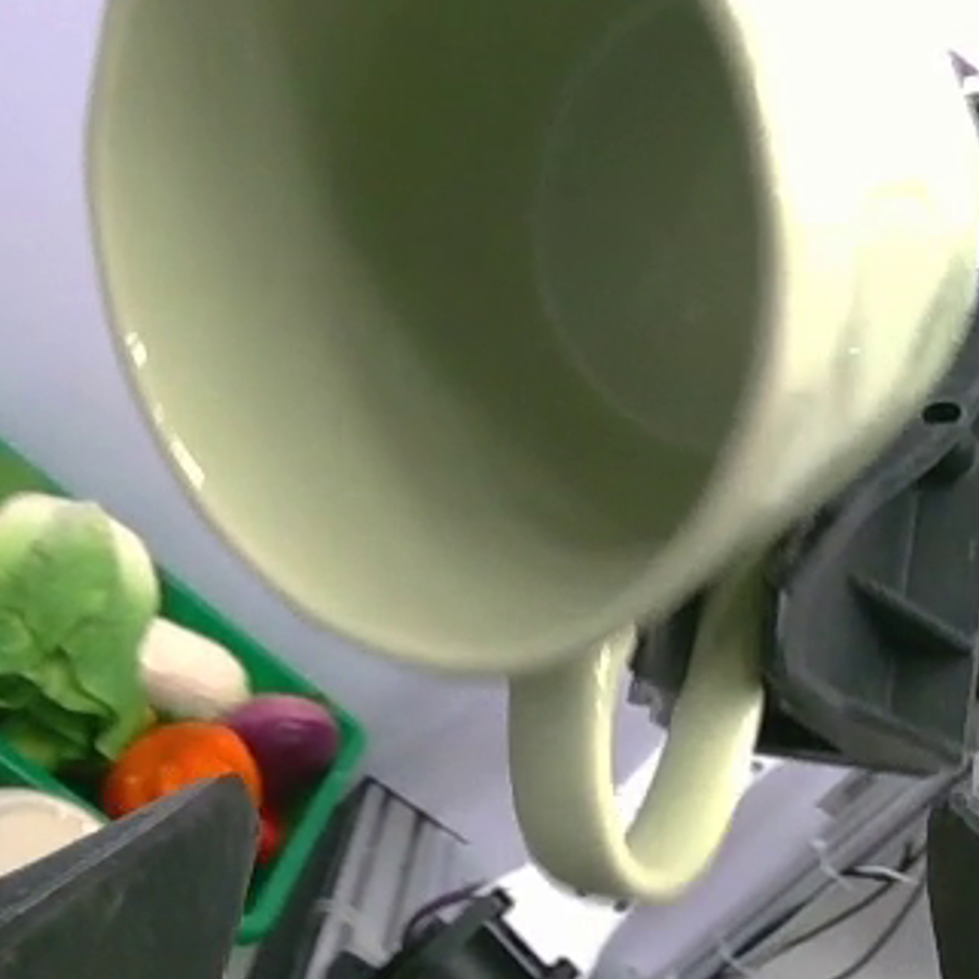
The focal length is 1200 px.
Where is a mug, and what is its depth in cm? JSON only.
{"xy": [535, 257], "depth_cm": 19.1}
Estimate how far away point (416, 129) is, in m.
0.17
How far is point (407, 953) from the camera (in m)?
0.57
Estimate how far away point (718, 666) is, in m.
0.17
